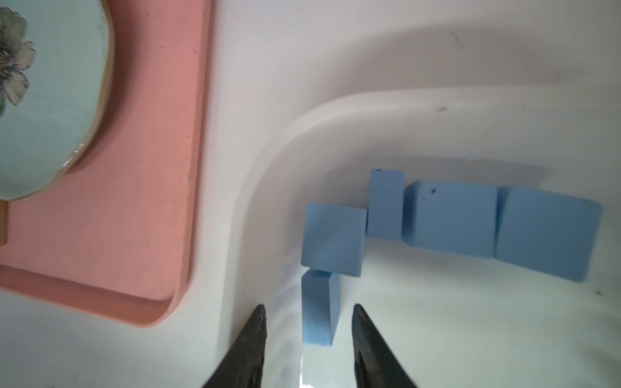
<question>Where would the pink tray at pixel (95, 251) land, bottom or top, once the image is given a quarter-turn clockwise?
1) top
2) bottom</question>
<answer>1)</answer>
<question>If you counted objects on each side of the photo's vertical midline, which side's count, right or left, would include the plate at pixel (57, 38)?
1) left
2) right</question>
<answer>1)</answer>
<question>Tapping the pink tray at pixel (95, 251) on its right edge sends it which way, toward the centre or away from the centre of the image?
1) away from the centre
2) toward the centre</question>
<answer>1)</answer>
